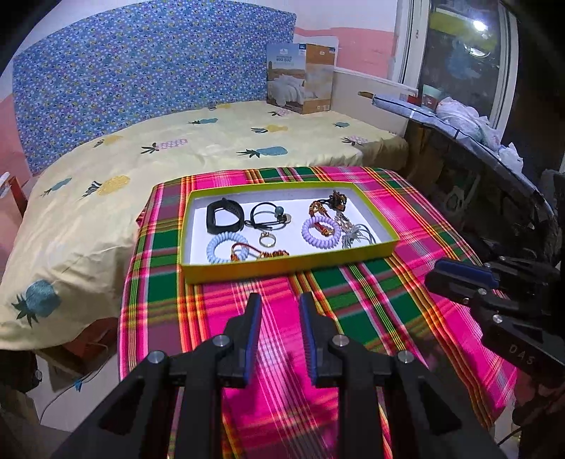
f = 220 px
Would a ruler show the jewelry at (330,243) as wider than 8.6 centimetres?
No
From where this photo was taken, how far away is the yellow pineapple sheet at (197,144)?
74.4 centimetres
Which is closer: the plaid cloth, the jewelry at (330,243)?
The plaid cloth
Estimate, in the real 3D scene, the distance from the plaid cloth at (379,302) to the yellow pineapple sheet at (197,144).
81.4 centimetres
